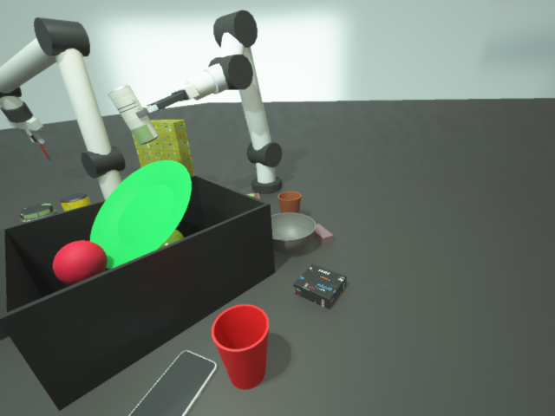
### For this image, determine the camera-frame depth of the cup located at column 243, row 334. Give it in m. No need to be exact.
0.42 meters

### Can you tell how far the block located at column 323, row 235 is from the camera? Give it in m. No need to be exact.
0.71 meters

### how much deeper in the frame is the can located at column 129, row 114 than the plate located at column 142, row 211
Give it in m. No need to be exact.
0.12 meters

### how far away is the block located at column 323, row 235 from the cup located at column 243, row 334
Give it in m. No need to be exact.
0.36 meters

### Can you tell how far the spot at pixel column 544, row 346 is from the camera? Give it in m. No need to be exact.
0.42 meters

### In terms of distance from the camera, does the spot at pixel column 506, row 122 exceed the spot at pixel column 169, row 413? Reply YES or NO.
YES

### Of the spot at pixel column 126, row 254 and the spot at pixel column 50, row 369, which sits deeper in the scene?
the spot at pixel column 126, row 254

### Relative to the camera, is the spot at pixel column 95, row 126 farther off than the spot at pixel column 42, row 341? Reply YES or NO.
YES

